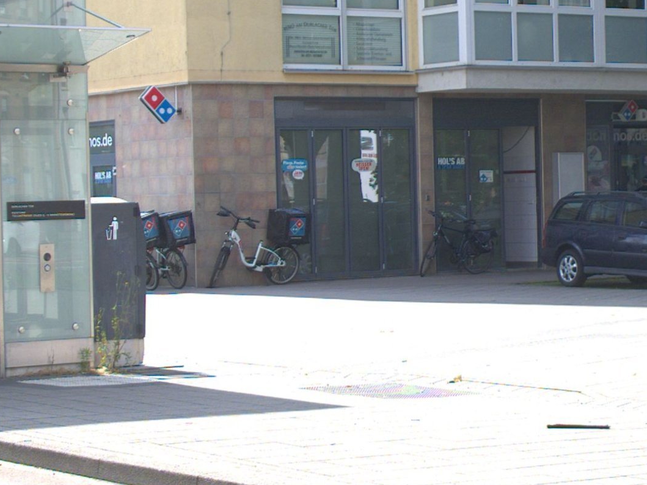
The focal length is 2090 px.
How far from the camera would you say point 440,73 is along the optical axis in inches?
1409

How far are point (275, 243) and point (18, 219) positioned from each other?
16.7 m

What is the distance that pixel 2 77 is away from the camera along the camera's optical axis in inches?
690

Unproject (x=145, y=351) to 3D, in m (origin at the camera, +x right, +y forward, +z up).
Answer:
(-1.59, 18.74, -0.97)

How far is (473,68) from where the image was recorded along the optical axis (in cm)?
3508

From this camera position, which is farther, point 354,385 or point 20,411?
point 354,385

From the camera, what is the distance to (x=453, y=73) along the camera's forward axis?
3549cm

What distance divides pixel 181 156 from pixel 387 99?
378 cm

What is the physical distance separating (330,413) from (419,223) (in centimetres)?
2141

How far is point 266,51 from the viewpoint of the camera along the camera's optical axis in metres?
34.1

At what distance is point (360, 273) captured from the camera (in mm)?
35244

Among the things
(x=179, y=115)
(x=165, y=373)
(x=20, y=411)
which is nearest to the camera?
(x=20, y=411)

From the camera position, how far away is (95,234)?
1813 cm

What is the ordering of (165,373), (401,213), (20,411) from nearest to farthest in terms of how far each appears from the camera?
(20,411) → (165,373) → (401,213)

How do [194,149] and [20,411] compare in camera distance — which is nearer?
[20,411]

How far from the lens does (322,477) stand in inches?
448

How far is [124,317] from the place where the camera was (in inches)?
731

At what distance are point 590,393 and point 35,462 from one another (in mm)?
5384

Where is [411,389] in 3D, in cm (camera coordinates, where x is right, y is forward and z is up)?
(72, 1724, -120)

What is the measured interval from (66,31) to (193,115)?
15.9m

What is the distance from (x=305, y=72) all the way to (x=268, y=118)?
1.08 metres

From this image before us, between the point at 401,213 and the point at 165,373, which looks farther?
the point at 401,213

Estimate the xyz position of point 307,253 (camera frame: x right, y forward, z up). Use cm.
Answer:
(-27, 3415, -17)
